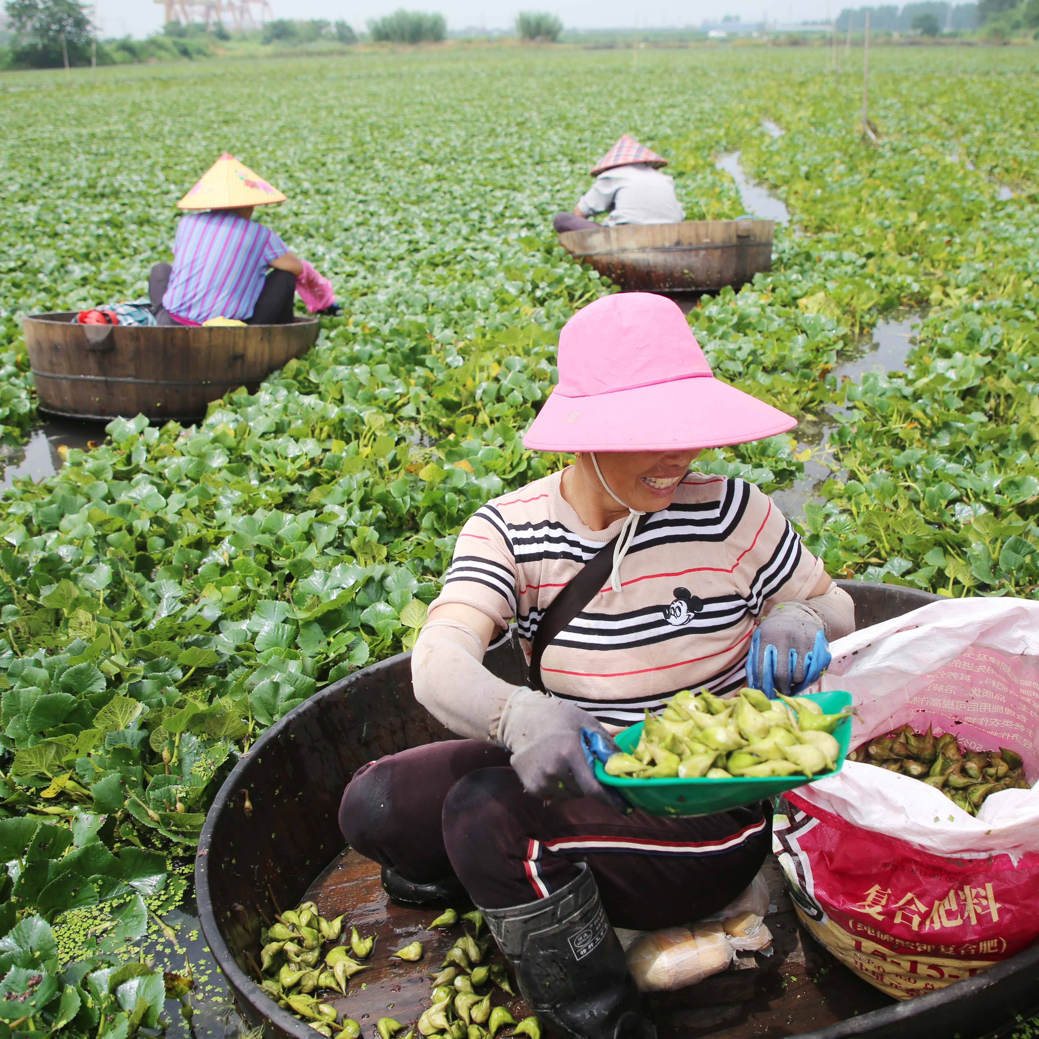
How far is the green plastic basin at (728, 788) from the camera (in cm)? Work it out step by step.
Opposite edges: (597, 776), (850, 731)
Physical size ≈ 35.4 cm
Size in the image = √((850 - 597)² + (776 - 731)²) = 257 px
Focal length ≈ 930 px
Distance = focal length · physical size / size in the image = 930 · 35.4 / 257 = 128.1 cm
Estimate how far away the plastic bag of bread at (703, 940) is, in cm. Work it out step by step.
Opposite edges: (627, 962), (768, 909)
Physical size ≈ 26.4 cm
Size in the image = √((768 - 627)² + (962 - 909)²) = 151 px
Distance = focal length · physical size / size in the image = 930 · 26.4 / 151 = 162.6 cm
